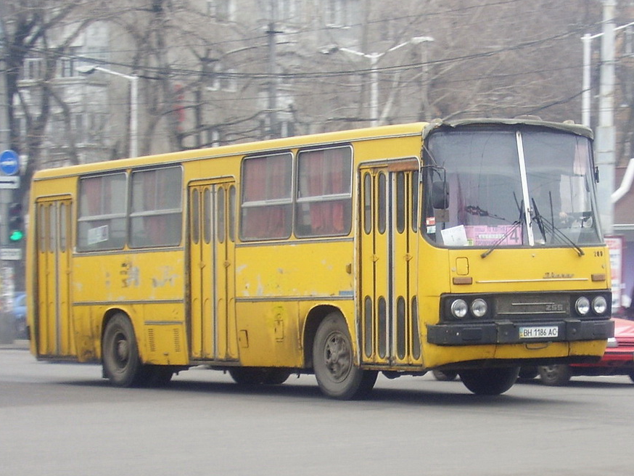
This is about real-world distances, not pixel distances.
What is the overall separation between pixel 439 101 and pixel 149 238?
84.2ft

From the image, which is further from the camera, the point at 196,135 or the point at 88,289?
the point at 196,135

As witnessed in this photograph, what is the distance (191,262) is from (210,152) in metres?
1.40

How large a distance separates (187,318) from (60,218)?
347 centimetres

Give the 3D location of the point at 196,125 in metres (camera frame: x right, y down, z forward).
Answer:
(-3.31, -3.11, 36.91)

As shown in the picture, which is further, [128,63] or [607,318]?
[128,63]

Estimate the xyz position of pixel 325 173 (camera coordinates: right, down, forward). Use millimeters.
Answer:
(93, -715, 14917)

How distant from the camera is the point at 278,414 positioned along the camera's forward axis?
13.4 meters

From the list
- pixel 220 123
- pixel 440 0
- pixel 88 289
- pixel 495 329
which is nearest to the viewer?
pixel 495 329

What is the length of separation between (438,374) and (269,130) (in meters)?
17.4

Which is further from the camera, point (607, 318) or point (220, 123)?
point (220, 123)

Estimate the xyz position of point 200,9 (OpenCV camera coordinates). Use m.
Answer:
(-3.49, -6.86, 40.06)

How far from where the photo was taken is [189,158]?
55.5ft

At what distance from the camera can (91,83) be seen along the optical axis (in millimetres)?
43021

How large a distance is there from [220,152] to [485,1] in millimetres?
31516

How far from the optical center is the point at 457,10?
133 feet

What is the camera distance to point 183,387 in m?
18.3

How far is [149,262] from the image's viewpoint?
17409mm

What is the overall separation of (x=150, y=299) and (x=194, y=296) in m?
0.95

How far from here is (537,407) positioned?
13880 mm

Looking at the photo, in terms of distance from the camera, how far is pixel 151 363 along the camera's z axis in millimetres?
17437

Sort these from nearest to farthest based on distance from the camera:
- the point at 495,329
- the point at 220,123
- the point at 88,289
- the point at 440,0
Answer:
the point at 495,329 → the point at 88,289 → the point at 220,123 → the point at 440,0

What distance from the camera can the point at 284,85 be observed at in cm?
4142
